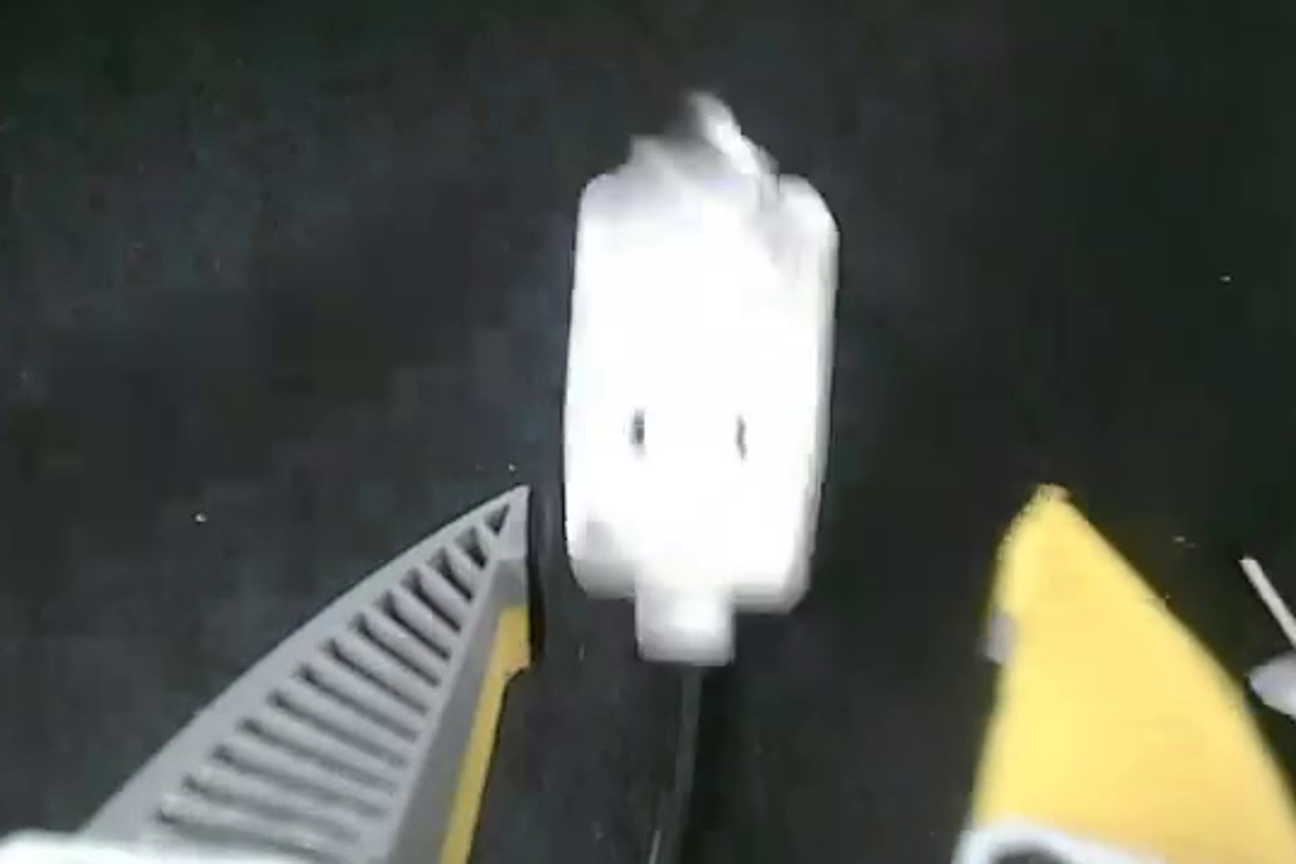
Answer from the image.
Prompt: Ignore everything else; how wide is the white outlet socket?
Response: 3.0 centimetres.

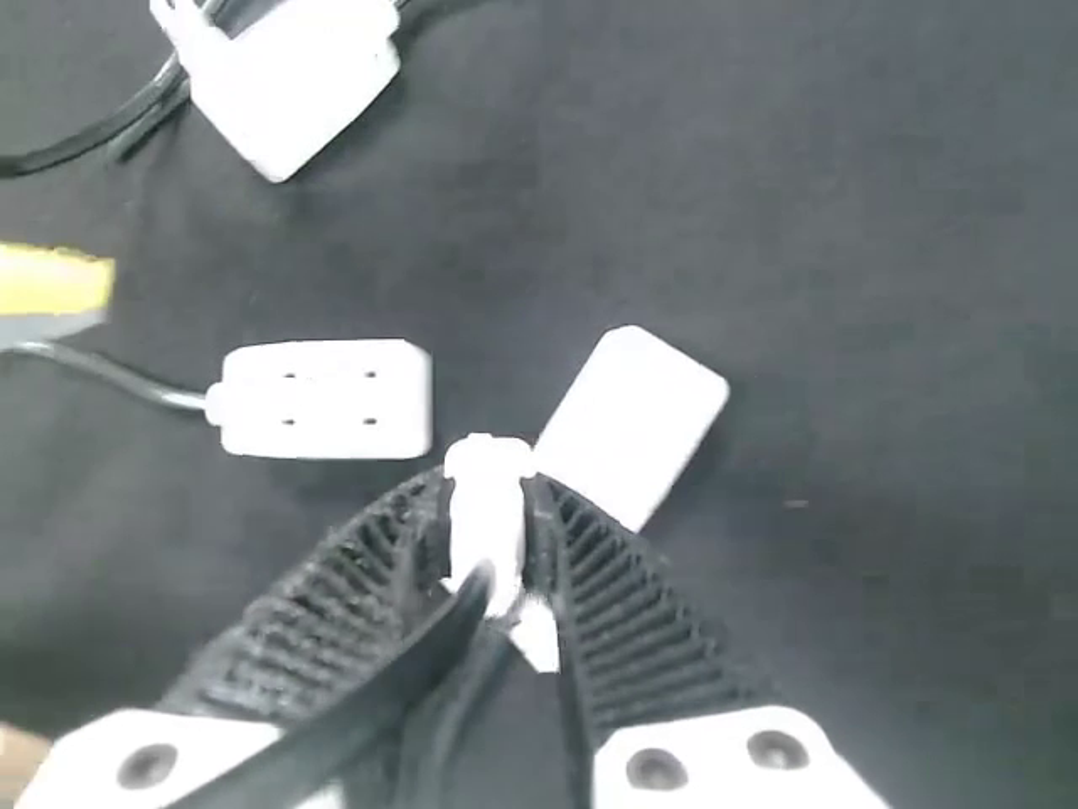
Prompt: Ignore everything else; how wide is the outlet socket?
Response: 3.0 centimetres.

